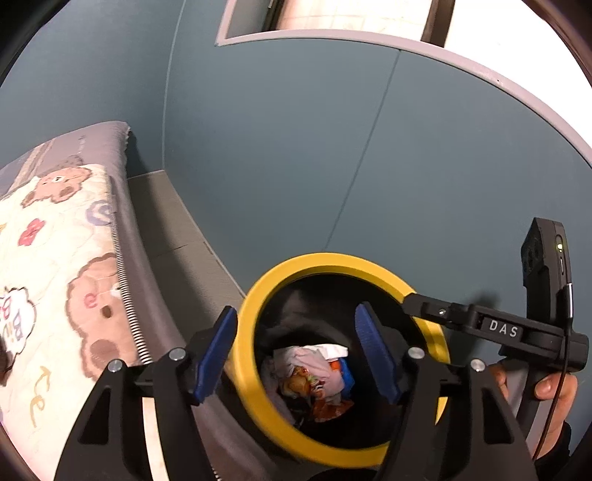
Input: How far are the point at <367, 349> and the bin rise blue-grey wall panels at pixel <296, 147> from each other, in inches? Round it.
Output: About 17 in.
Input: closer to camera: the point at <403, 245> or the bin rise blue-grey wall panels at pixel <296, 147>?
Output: The point at <403, 245> is the nearer one.
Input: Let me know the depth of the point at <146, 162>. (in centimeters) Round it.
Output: Maybe 129 cm.
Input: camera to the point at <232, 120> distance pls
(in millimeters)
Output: 569 mm, roughly.
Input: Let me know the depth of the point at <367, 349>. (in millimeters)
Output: About 93 mm from the camera.
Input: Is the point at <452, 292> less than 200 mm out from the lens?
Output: No.
